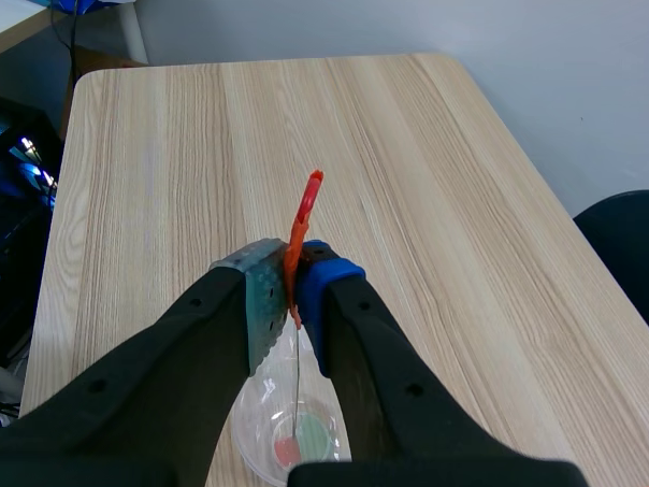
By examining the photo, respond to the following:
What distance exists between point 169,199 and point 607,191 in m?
0.759

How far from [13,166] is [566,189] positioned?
1.271 meters

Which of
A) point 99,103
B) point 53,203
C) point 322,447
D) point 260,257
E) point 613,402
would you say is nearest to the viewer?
point 260,257

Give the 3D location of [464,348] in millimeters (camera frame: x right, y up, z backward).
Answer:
(135, -102, -402)

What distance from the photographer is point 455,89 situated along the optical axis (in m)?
0.651

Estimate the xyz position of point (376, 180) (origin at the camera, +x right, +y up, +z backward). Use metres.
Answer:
(0.065, 0.079, -0.524)

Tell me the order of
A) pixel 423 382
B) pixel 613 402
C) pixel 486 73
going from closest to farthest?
1. pixel 423 382
2. pixel 613 402
3. pixel 486 73

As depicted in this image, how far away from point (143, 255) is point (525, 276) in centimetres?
40.9

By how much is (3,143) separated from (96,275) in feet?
2.166

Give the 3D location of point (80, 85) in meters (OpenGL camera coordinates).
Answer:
(-0.340, 0.220, -0.584)

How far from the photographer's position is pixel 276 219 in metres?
0.474

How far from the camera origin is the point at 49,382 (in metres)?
0.354

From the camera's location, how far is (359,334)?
0.080 m

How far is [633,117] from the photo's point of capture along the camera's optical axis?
0.663m

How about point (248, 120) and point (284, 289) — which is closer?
point (284, 289)

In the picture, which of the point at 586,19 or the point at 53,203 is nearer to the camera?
the point at 586,19

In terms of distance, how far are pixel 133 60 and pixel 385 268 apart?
0.792 meters

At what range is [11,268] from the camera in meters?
0.979

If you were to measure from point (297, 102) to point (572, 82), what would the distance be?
44.5 cm

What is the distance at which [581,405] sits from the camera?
0.377 m

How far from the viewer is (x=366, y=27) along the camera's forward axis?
0.711 meters

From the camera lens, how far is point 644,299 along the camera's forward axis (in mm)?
453
